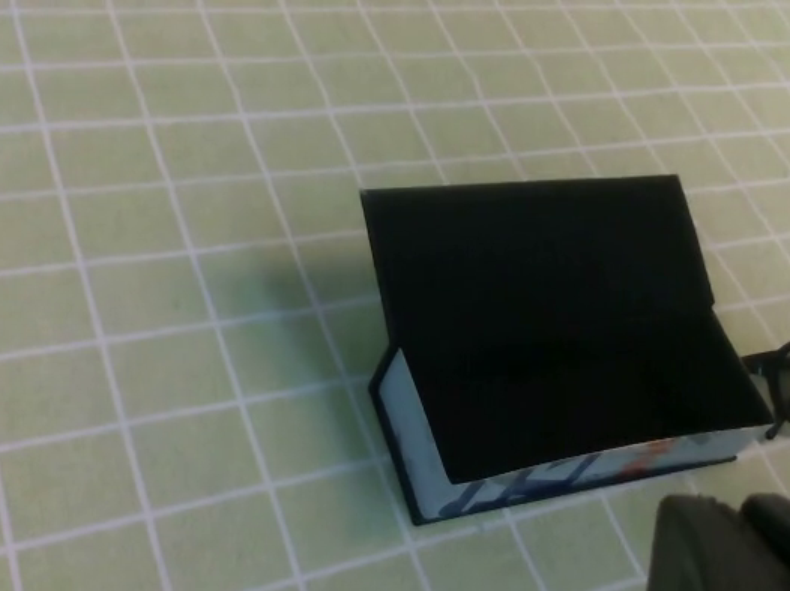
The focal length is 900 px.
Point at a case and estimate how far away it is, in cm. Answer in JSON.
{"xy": [554, 321], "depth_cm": 38.0}
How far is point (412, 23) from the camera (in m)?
0.535
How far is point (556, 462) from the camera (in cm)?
35.6
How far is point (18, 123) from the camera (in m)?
0.425
